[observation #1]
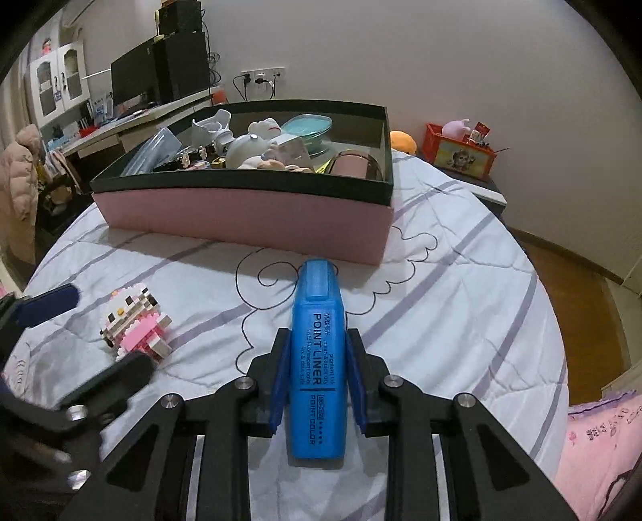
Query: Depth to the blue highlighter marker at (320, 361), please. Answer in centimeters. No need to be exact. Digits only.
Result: 10
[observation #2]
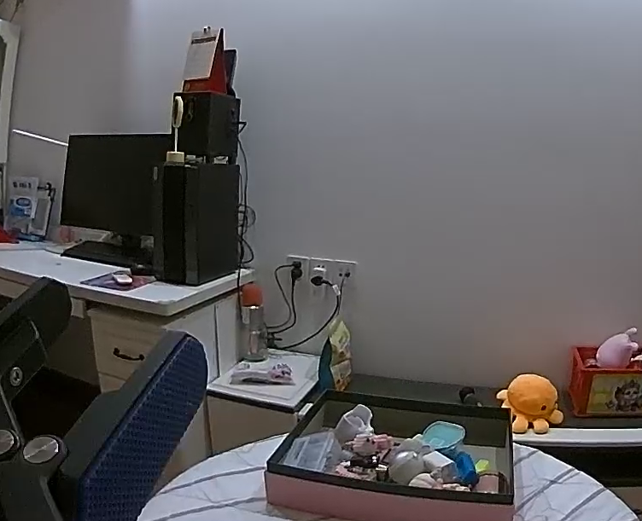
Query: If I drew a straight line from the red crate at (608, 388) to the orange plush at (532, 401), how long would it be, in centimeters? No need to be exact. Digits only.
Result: 24
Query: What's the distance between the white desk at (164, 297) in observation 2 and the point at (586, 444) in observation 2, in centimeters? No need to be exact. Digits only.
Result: 119
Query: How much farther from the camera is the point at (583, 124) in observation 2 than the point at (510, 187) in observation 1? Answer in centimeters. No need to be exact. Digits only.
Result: 39
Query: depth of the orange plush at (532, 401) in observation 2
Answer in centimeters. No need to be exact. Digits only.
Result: 132
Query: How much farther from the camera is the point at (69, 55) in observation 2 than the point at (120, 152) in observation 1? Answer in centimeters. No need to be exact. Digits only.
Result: 82
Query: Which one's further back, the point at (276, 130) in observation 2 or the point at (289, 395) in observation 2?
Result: point at (276, 130) in observation 2
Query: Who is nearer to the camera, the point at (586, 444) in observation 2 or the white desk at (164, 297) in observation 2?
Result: point at (586, 444) in observation 2
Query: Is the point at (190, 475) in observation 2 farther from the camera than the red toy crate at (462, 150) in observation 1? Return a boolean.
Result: False
